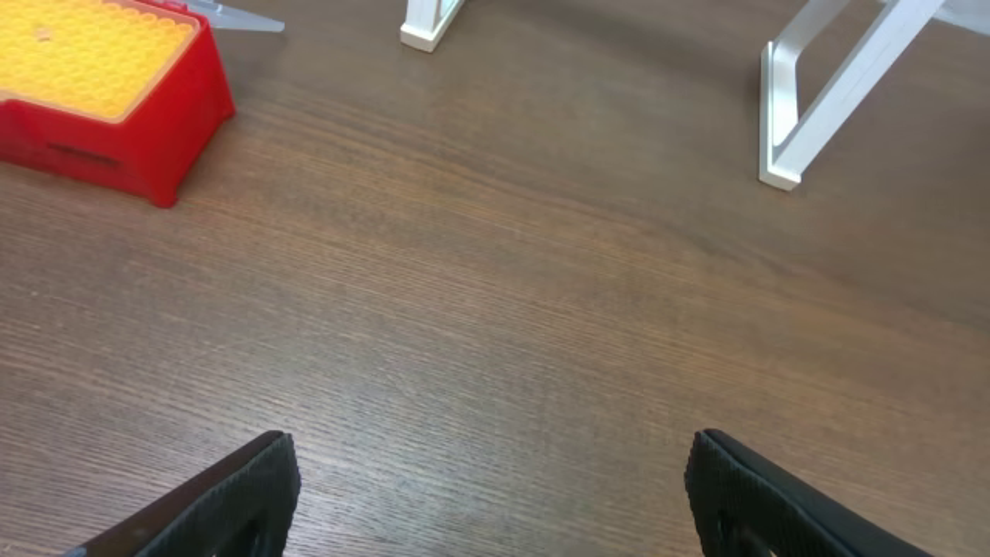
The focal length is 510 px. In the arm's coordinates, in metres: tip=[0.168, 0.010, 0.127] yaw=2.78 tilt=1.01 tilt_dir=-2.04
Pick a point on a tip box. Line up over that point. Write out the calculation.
Tip box: at (93, 78)
Going straight down, the gripper lands at: (431, 516)
Error right in the image ≈ -0.177 m
Error up in the image ≈ 0.175 m
Image right, in the arm's axes = (cos(yaw), sin(yaw)) = (cos(2.78), sin(2.78)) = (-0.935, 0.354)
Image up, in the arm's axes = (-sin(yaw), cos(yaw)) = (-0.354, -0.935)
Move = error right · image right + error up · image up = -0.177 · (-0.935, 0.354) + 0.175 · (-0.354, -0.935) = (0.104, -0.226) m
Goal = tip + move = (0.168, 0.010) + (0.104, -0.226) = (0.272, -0.216) m
Length of the move = √(0.104² + (-0.226)²) = 0.249 m
Lined up before moving (within 0.02 m)? 0.249 ≥ 0.02, so no
